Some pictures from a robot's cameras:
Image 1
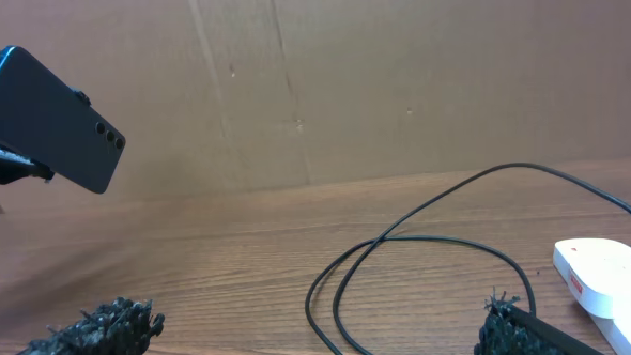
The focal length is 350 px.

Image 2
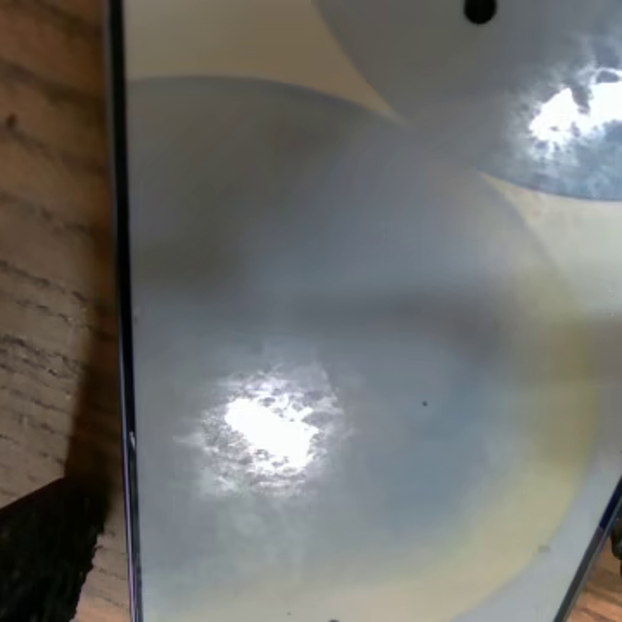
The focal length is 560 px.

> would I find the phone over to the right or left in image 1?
left
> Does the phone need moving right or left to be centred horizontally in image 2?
left
